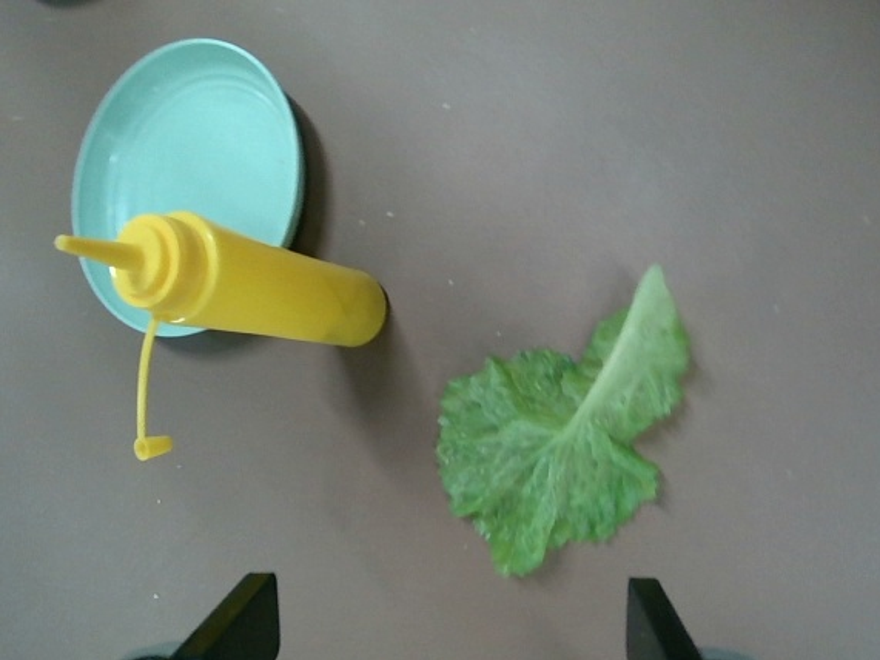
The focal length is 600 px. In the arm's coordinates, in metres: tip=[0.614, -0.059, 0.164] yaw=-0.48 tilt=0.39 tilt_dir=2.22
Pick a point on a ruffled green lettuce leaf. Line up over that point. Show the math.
Ruffled green lettuce leaf: pixel (555, 440)
Spot straight below the gripper: (576, 499)
Offset right in the image ≈ -0.009 m
Offset up in the image ≈ 0.030 m
Image right, in the arm's axes = (cos(yaw), sin(yaw)) = (cos(-0.48), sin(-0.48)) = (0.887, -0.462)
Image up, in the arm's axes = (-sin(yaw), cos(yaw)) = (0.462, 0.887)
Move = offset right · image right + offset up · image up = -0.009 · (0.887, -0.462) + 0.030 · (0.462, 0.887) = (0.006, 0.031) m
New position = tip + move = (0.614, -0.059) + (0.006, 0.031) = (0.620, -0.028) m
Length of the move = √(0.006² + 0.031²) = 0.032 m
Lined up before moving (within 0.02 m)? 0.032 ≥ 0.02, so no
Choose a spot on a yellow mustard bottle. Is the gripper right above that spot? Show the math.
Yellow mustard bottle: pixel (247, 286)
Spot straight below the gripper: (576, 499)
Offset right in the image ≈ -0.118 m
Offset up in the image ≈ 0.102 m
Image right, in the arm's axes = (cos(yaw), sin(yaw)) = (cos(-0.48), sin(-0.48)) = (0.887, -0.462)
Image up, in the arm's axes = (-sin(yaw), cos(yaw)) = (0.462, 0.887)
Move = offset right · image right + offset up · image up = -0.118 · (0.887, -0.462) + 0.102 · (0.462, 0.887) = (-0.058, 0.145) m
New position = tip + move = (0.614, -0.059) + (-0.058, 0.145) = (0.556, 0.086) m
Length of the move = √((-0.058)² + 0.145²) = 0.156 m
Lined up (within 0.02 m)? 0.156 ≥ 0.02, so no
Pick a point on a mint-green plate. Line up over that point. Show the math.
Mint-green plate: pixel (185, 145)
Spot straight below the gripper: (576, 499)
Offset right in the image ≈ -0.276 m
Offset up in the image ≈ 0.234 m
Image right, in the arm's axes = (cos(yaw), sin(yaw)) = (cos(-0.48), sin(-0.48)) = (0.887, -0.462)
Image up, in the arm's axes = (-sin(yaw), cos(yaw)) = (0.462, 0.887)
Move = offset right · image right + offset up · image up = -0.276 · (0.887, -0.462) + 0.234 · (0.462, 0.887) = (-0.137, 0.335) m
New position = tip + move = (0.614, -0.059) + (-0.137, 0.335) = (0.477, 0.276) m
Length of the move = √((-0.137)² + 0.335²) = 0.362 m
Lined up before moving (within 0.02 m)? 0.362 ≥ 0.02, so no
